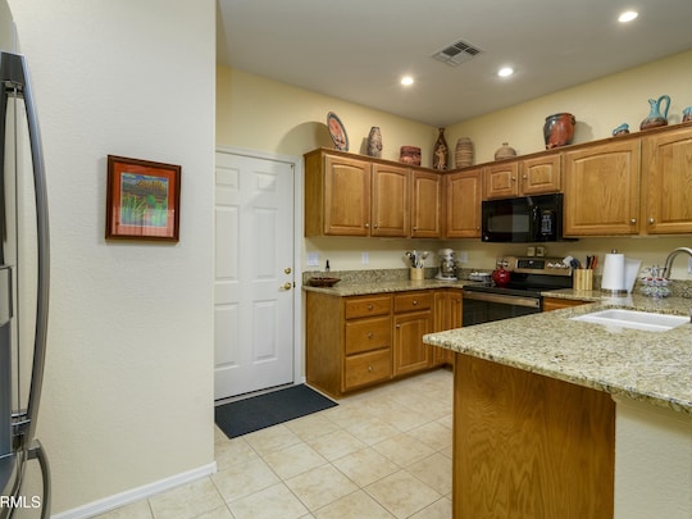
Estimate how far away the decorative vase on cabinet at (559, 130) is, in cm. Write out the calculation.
Edge pixels: (559, 112), (559, 147)
Real size ≈ 29.7 cm
Size in the image = 147 - 112 = 35 px
Focal length ≈ 380 px
Depth = focal length × real size / size in the image = 380 × 29.7 / 35 = 322.5 cm
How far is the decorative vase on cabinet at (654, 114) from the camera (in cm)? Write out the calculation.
Edge pixels: (662, 94), (662, 126)
Real size ≈ 22.7 cm
Size in the image = 126 - 94 = 32 px
Depth = focal length × real size / size in the image = 380 × 22.7 / 32 = 269.6 cm
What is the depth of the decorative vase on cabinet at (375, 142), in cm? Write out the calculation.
Edge pixels: (377, 126), (373, 157)
Real size ≈ 30.5 cm
Size in the image = √((377 - 373)² + (157 - 126)²) = 31 px
Depth = focal length × real size / size in the image = 380 × 30.5 / 31 = 373.9 cm
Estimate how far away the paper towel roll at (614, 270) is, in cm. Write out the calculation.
Edge pixels: (614, 252), (612, 292)
Real size ≈ 30.7 cm
Size in the image = √((614 - 612)² + (292 - 252)²) = 40 px
Depth = focal length × real size / size in the image = 380 × 30.7 / 40 = 291.6 cm
